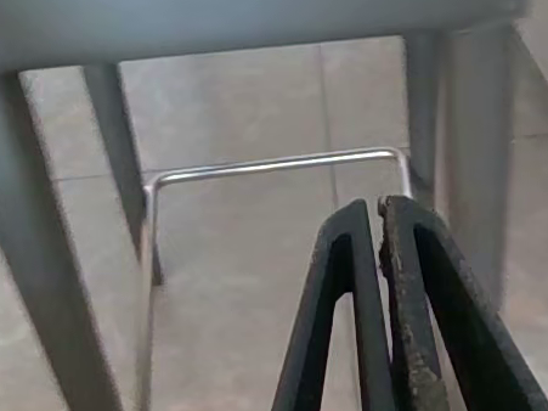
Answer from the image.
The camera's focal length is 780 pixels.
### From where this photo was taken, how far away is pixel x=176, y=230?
121 centimeters

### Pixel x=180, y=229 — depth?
121 centimeters

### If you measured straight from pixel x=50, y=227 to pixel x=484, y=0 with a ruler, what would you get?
34 centimeters

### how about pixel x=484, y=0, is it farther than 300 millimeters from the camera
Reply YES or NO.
YES

